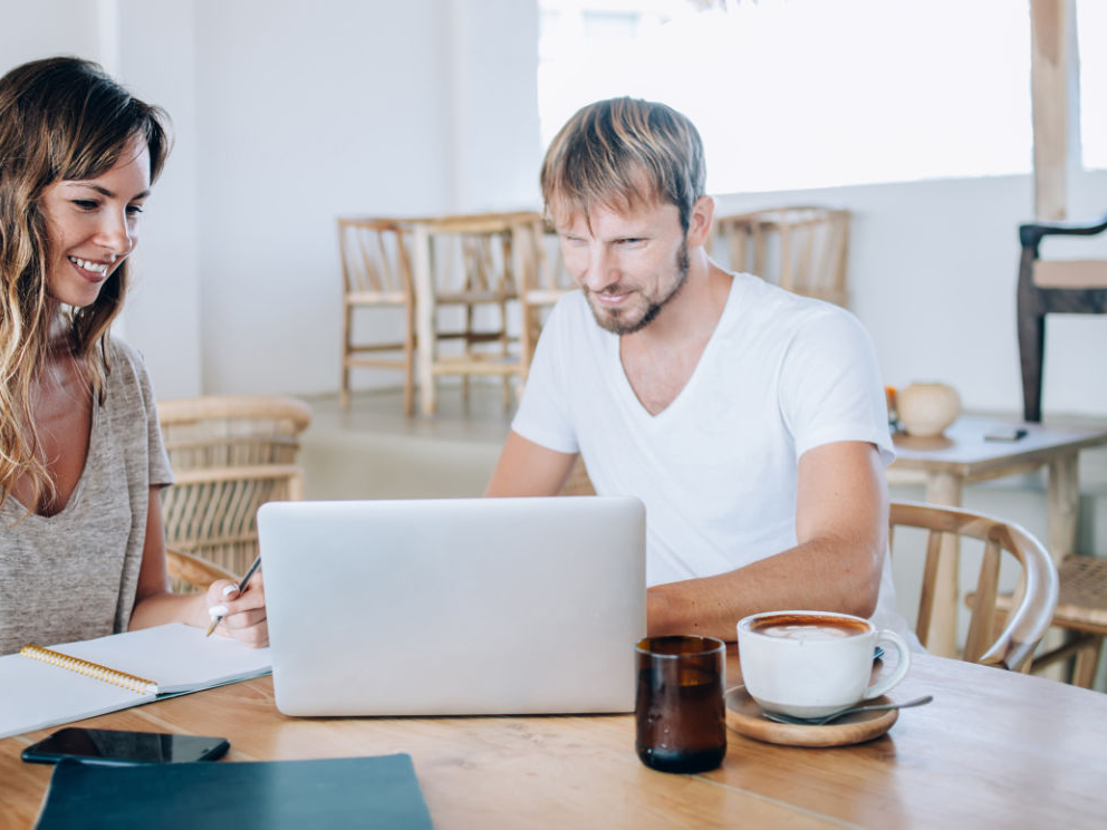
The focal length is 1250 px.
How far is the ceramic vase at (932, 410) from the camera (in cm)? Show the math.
Edges: (896, 410), (961, 410)
Real size across the line of sight ≈ 14.2 cm
Apparent size = 961 − 896 = 65 px
Distance = focal length × real size ÷ apparent size = 1250 × 14.2 ÷ 65 = 273.1 cm
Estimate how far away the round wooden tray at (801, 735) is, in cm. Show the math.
Edges: (725, 705), (889, 731)
Real size across the line of sight ≈ 11.4 cm
Apparent size = √((889 − 725)² + (731 − 705)²) = 166 px
Distance = focal length × real size ÷ apparent size = 1250 × 11.4 ÷ 166 = 85.8 cm
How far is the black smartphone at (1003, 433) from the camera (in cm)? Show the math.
Edges: (984, 439), (1029, 431)
Real size across the line of sight ≈ 10.0 cm
Apparent size = √((1029 − 984)² + (439 − 431)²) = 46 px
Distance = focal length × real size ÷ apparent size = 1250 × 10.0 ÷ 46 = 271.7 cm
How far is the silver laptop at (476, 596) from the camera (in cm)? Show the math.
Edges: (265, 610), (646, 605)
Real size across the line of sight ≈ 27.3 cm
Apparent size = √((646 − 265)² + (610 − 605)²) = 381 px
Distance = focal length × real size ÷ apparent size = 1250 × 27.3 ÷ 381 = 89.6 cm
